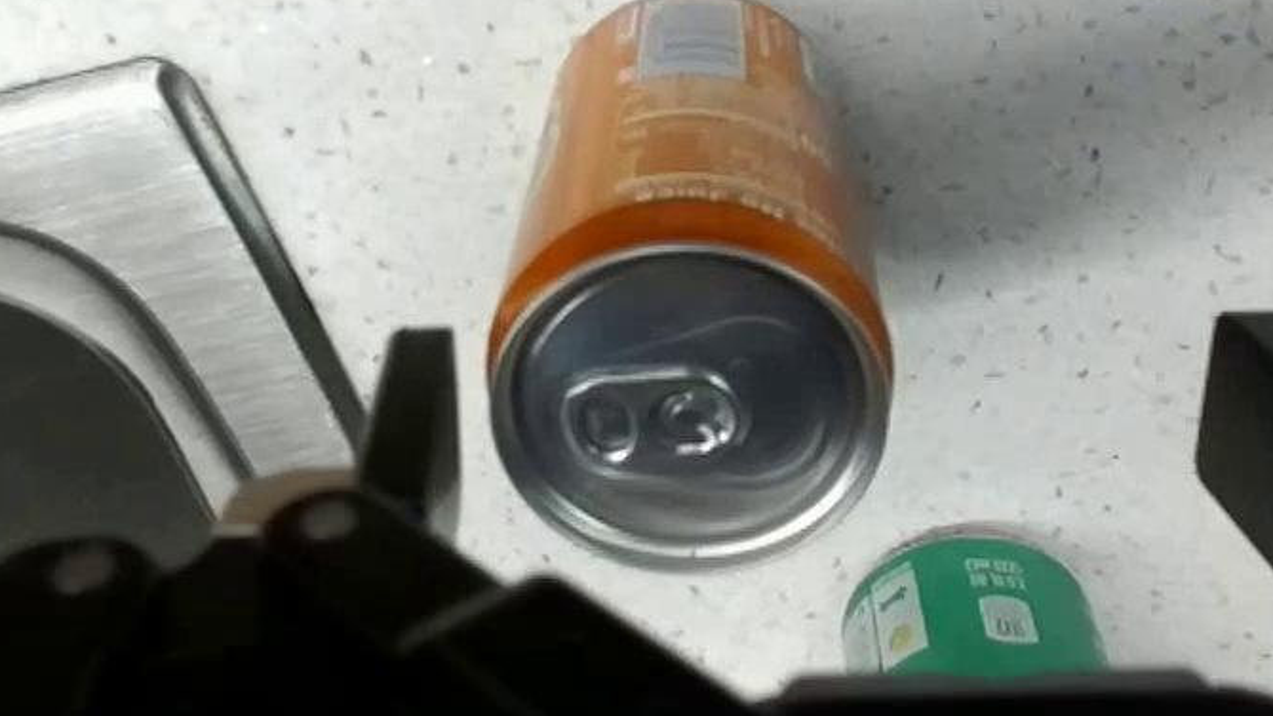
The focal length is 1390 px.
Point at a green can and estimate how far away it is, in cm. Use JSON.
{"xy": [967, 608], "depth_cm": 29.4}
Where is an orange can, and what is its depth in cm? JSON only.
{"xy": [687, 326], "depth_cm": 18.4}
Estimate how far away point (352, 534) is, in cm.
11.1
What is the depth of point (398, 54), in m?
0.279
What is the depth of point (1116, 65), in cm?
26.8
